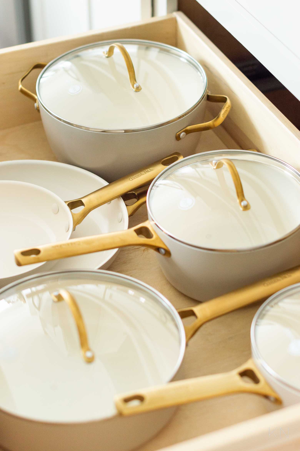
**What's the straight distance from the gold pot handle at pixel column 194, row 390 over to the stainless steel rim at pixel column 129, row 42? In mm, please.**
675 mm.

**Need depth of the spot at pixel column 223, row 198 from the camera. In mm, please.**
988 mm.

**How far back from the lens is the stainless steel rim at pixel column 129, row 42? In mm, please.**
1263 mm.

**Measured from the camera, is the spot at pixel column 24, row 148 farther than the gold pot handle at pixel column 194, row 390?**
Yes.

